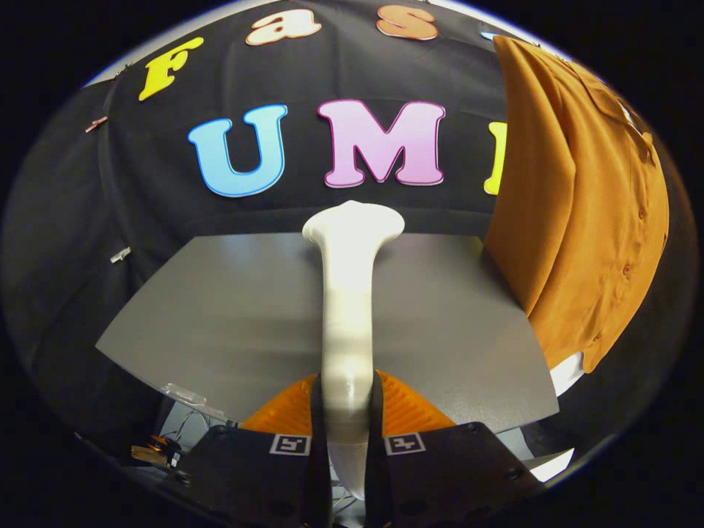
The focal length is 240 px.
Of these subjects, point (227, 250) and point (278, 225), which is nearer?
point (227, 250)

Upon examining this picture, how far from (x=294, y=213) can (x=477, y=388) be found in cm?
69.7

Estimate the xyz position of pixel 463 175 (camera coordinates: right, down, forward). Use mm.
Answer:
(358, -330, 669)

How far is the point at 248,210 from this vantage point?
69.2 centimetres

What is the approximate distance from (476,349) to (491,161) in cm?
75.0

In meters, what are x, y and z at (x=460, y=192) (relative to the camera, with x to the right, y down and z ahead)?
(0.359, -0.274, 0.705)

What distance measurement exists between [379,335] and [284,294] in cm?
12.2

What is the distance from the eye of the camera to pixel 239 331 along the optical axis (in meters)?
0.216

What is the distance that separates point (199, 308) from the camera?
0.244m

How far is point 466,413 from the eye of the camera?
13.2cm

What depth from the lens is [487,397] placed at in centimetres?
14.1

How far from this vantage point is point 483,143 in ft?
1.957

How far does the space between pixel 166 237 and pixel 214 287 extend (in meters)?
0.679

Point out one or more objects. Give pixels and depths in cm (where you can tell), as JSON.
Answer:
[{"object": "steamer", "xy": [350, 293]}, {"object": "shirt", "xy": [578, 213]}, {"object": "dark booth wall", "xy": [168, 199], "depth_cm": 61.5}, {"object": "grey table", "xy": [226, 308], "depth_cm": 24.5}]

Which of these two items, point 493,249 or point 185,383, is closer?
point 185,383

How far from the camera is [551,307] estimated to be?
199 millimetres

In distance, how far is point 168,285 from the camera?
0.922 feet

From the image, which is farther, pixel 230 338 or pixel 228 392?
pixel 230 338
